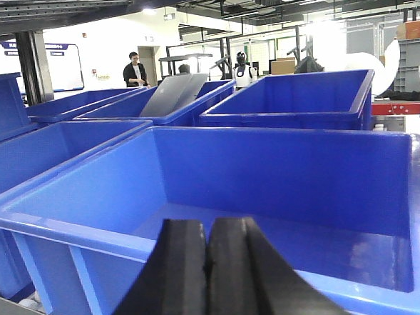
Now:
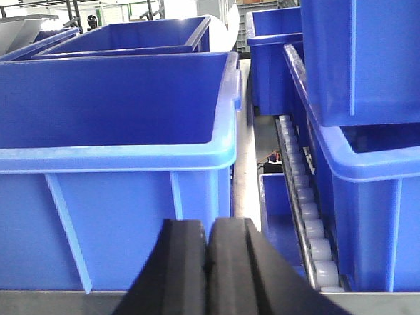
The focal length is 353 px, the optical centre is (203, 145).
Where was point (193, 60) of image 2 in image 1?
[367, 140]
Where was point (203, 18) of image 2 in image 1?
[366, 72]
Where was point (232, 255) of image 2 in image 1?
moved
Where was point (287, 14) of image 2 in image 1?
out of view
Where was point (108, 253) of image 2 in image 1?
out of view
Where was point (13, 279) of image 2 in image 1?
out of view
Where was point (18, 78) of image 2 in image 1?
[190, 142]
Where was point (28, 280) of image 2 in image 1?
out of view
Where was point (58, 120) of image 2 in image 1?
[218, 182]
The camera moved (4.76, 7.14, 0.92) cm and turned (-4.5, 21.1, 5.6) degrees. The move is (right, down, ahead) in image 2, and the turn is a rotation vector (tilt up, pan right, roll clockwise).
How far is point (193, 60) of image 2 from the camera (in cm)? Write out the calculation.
Match in image 1: (367, 140)
Lens distortion: small
With the camera's turn undone = (367, 140) rotated by (4.5, -21.1, -5.6) degrees = (225, 105)
Parallax in y = 105 - 60 = 45 px
Pixels from centre = 105 - 145 = -40 px
Depth = (focal length * move down - pixels from centre * move ahead) / parallax = (353 * 7.14 - (-40) * 0.92) / 45 = (2520.42 - (-36.8)) / 45 = 2557.22 / 45 = 56.8 cm
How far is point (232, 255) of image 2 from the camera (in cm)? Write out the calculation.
Match in image 1: it moved, so can't triangulate
Depth ~ 9.2 cm
